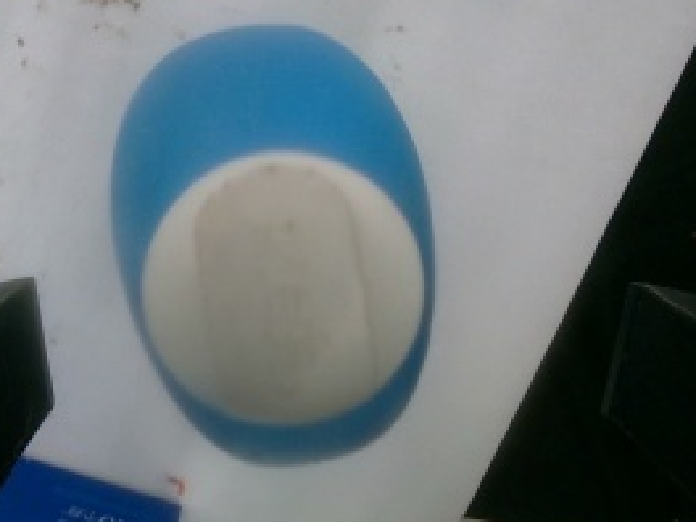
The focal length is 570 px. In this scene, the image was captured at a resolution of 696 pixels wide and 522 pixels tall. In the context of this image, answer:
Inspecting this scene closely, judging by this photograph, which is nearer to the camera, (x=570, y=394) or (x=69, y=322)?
(x=69, y=322)

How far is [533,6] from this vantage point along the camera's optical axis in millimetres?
249

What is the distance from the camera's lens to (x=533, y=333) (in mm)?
282

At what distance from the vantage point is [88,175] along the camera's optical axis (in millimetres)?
233

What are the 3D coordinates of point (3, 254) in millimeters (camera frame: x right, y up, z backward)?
(-151, 3, -234)

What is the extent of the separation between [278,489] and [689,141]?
324 mm

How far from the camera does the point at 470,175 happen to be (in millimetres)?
261

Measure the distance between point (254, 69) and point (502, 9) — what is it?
0.104 meters

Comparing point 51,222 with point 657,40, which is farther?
point 657,40

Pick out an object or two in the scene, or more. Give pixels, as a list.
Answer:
- bottle (278, 246)

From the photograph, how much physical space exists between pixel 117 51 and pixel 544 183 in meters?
0.191

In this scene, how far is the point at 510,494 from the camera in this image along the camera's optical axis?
1.361 feet

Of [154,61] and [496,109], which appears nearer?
[154,61]

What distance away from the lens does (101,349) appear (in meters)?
0.250

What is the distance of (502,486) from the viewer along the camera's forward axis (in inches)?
16.22

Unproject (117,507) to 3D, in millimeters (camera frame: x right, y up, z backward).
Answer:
(-108, -116, -252)

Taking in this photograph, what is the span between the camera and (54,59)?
0.222 meters

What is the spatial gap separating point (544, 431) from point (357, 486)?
171mm
